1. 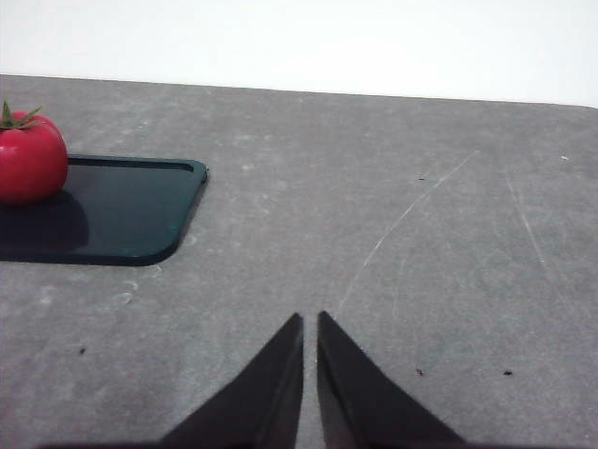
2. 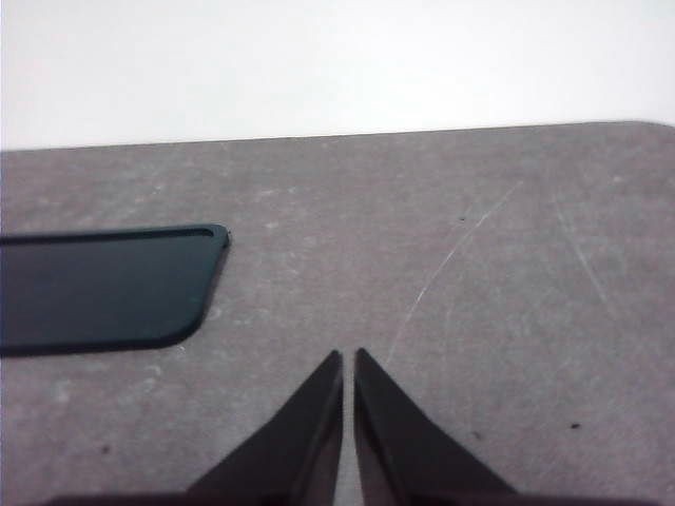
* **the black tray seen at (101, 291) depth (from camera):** 37.2 cm
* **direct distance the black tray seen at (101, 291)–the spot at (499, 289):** 30.8 cm
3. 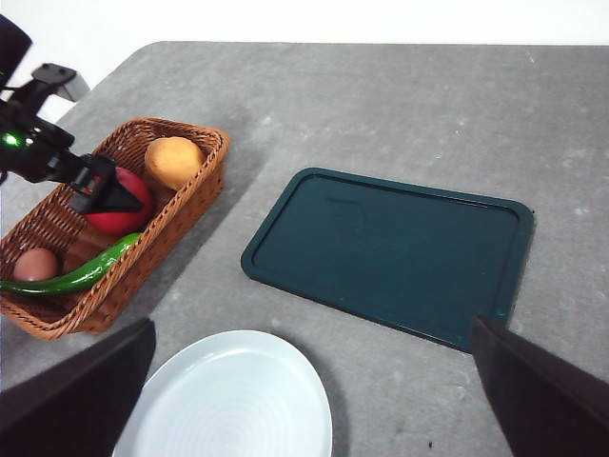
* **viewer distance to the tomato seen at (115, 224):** 49.3 cm
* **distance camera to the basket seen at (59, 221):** 53.7 cm
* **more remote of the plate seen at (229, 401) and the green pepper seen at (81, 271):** the green pepper
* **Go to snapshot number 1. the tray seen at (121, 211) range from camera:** 36.9 cm
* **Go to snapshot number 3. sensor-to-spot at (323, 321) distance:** 40.4 cm
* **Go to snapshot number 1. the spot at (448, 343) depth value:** 26.9 cm
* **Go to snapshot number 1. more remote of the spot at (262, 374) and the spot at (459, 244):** the spot at (459, 244)
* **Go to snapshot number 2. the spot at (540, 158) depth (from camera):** 60.4 cm
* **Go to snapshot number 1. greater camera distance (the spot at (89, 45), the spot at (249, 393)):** the spot at (89, 45)
